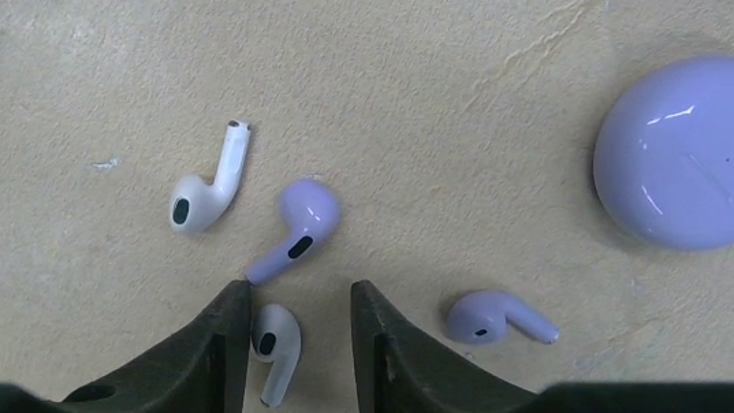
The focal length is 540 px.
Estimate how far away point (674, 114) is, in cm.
13.0
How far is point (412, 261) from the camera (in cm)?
15.3
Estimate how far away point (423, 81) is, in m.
0.14
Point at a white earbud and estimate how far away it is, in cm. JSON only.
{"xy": [197, 201], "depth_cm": 13.3}
